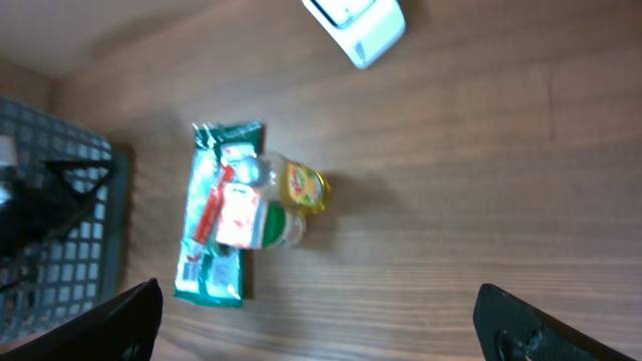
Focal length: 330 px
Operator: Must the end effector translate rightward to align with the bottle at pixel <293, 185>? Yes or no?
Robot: no
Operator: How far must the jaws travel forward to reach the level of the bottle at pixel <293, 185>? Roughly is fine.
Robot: Around 0.26 metres to go.
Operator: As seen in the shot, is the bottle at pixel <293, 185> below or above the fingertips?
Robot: In the shot, the bottle at pixel <293, 185> is above the fingertips.
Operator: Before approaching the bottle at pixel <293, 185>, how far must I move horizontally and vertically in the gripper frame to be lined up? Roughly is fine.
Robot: It's 0.03 metres left and 0.09 metres down.
